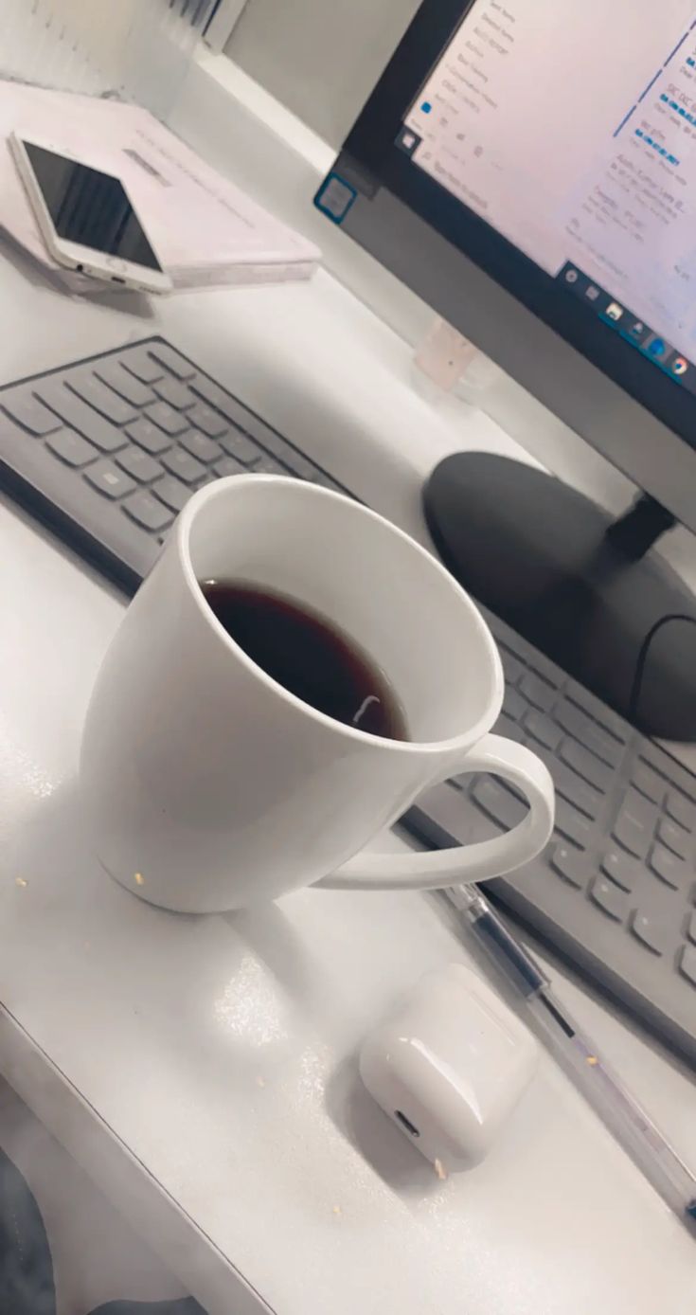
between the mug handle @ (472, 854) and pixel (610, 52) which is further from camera Pixel (610, 52) is farther.
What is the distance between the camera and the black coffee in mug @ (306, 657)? Approximately 31.1 centimetres.
